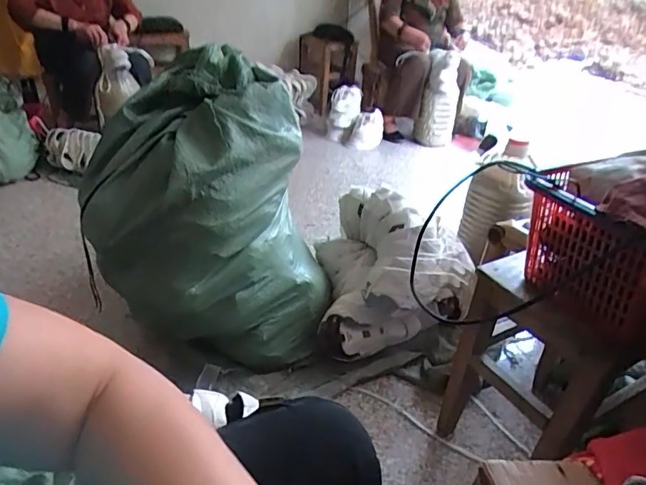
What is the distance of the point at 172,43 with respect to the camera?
248.8cm

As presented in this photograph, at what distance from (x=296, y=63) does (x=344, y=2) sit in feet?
1.387

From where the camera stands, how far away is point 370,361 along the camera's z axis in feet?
3.720

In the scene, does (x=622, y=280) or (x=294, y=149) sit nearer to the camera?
(x=622, y=280)

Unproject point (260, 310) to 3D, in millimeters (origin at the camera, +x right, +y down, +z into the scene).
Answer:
(-132, 144, 1006)

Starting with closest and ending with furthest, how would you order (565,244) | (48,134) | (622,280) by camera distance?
1. (622,280)
2. (565,244)
3. (48,134)

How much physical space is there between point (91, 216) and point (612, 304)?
2.776ft

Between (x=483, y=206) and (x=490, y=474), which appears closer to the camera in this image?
(x=490, y=474)

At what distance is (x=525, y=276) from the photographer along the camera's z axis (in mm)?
708

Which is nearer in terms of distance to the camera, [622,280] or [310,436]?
[310,436]

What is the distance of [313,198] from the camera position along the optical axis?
194.9 centimetres

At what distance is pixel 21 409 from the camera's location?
0.275 meters

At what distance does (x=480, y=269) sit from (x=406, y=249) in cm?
31.0

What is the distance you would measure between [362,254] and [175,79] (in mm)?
583

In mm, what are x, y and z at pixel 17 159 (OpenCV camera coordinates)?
(-1146, -312, 1780)

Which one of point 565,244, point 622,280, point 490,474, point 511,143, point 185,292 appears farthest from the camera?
point 511,143

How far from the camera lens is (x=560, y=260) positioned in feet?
2.116

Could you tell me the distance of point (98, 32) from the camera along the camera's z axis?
193.1cm

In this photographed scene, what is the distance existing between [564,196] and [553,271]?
4.61 inches

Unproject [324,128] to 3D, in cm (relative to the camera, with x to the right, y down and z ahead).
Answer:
(0.6, -63.5, 263.2)

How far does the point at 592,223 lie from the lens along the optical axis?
0.555 m

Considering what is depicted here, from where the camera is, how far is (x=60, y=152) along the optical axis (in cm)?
191.0

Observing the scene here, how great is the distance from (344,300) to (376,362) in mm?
175
